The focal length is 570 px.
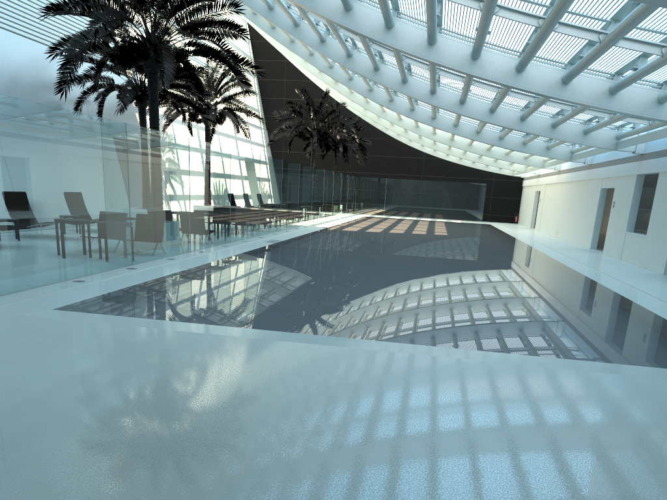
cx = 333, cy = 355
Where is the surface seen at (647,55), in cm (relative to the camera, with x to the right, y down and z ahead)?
(552, -527, 998)

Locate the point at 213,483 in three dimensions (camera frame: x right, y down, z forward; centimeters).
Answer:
(-69, 74, 329)

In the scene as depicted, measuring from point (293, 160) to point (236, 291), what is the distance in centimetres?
3631

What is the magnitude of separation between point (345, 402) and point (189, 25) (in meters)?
11.1

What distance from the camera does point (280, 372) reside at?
5.33m

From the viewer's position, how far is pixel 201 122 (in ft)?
83.1

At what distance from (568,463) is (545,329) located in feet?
14.9

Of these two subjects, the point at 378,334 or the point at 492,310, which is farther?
the point at 492,310

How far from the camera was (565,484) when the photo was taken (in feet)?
11.5

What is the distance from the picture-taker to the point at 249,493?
320 cm

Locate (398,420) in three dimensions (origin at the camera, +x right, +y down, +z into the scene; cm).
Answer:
(50, 50, 436)

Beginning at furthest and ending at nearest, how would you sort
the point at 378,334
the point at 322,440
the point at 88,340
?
the point at 378,334 > the point at 88,340 > the point at 322,440

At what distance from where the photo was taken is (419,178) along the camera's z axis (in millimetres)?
41866

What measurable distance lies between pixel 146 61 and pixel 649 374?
1281 cm

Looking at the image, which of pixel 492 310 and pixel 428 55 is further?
pixel 428 55

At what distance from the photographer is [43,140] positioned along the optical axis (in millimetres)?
8426

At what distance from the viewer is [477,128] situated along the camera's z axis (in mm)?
23219

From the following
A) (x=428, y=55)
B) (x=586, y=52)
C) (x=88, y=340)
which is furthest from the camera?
(x=428, y=55)

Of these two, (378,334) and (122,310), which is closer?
(378,334)

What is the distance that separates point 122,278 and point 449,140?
23.6 meters

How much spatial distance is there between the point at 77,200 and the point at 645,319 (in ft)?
30.8

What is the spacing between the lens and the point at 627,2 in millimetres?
7966

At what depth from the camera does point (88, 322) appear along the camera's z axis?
674 centimetres
